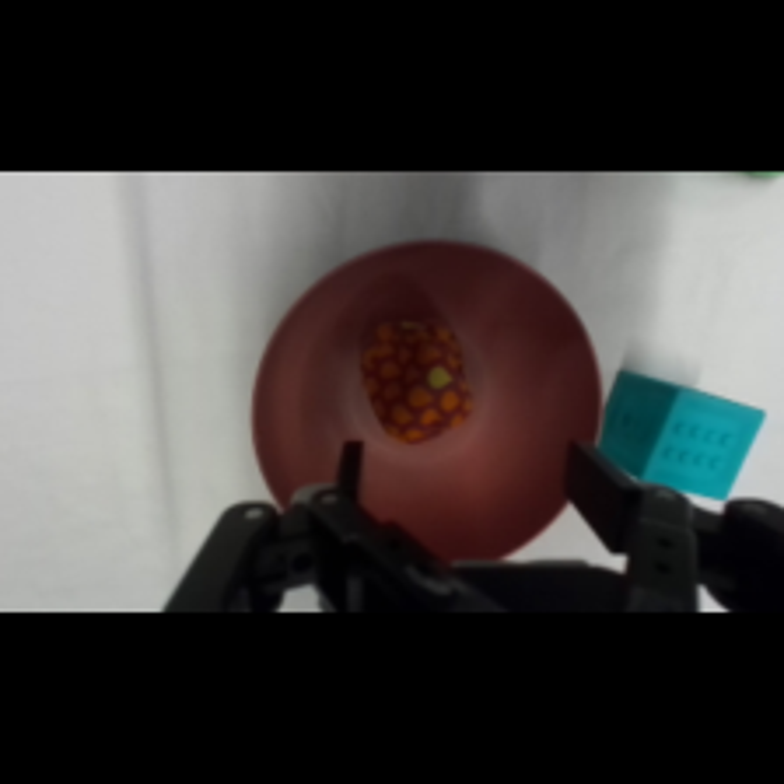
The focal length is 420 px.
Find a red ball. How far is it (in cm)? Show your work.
Position in the image: (418, 379)
Endpoints: (400, 319), (430, 438)
Size in the image = √((430 - 400)² + (438 - 319)²) = 123 px
True size ≈ 7.3 cm
Distance = focal length × true size / size in the image = 420 × 7.3 / 123 = 24.9 cm
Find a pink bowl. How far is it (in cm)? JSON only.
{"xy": [316, 351], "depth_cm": 23.8}
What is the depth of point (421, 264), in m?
0.209
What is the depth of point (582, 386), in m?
0.218
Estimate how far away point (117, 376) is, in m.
0.252
